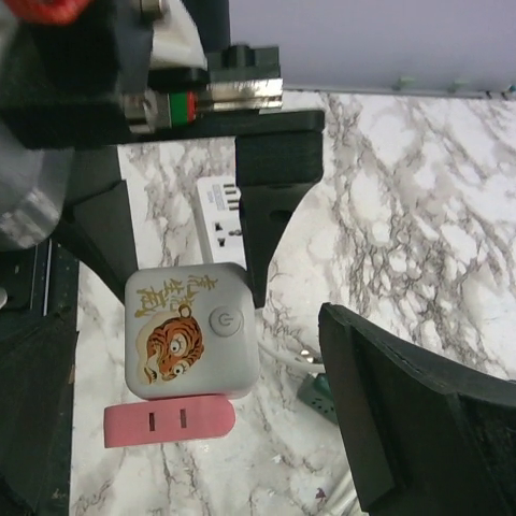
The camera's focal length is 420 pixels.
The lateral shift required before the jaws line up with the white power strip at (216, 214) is 0.008 metres right.
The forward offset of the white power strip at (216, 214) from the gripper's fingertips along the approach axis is 0.251 metres.
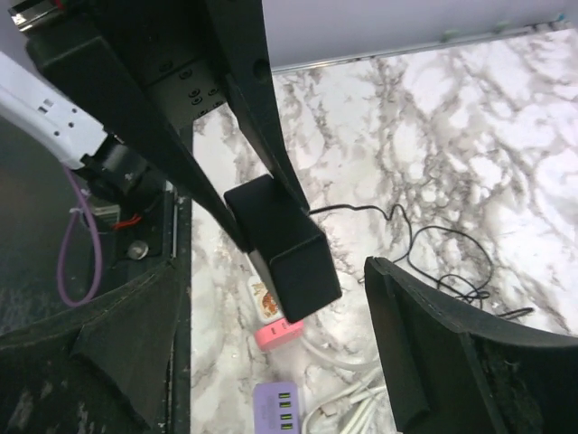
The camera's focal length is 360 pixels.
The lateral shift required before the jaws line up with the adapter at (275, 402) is 0.012 metres left.
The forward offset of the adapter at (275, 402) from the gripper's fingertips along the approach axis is 0.019 metres.
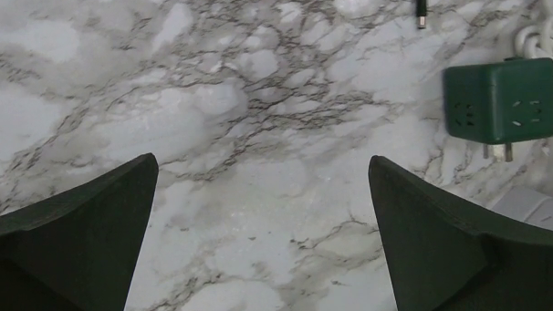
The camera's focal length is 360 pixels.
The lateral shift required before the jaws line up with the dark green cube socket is 0.161 metres right.
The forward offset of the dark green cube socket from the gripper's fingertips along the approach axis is 0.085 metres.
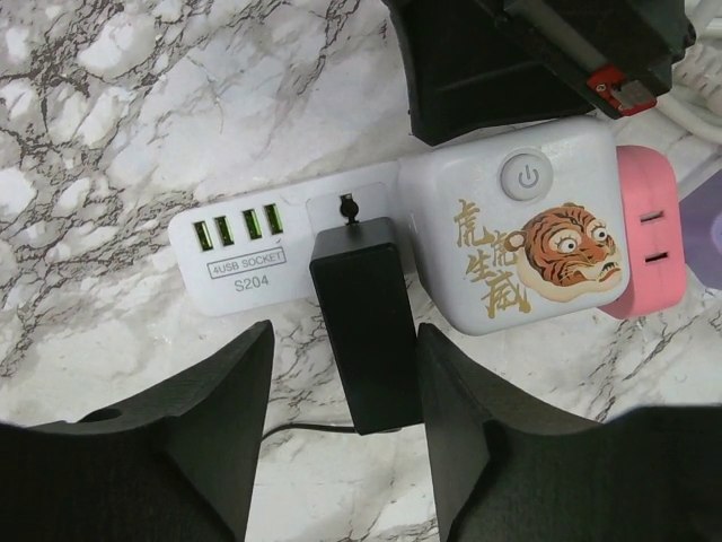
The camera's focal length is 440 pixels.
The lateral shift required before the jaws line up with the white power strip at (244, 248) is 0.053 metres left.
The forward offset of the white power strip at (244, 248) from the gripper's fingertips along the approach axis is 0.071 metres.
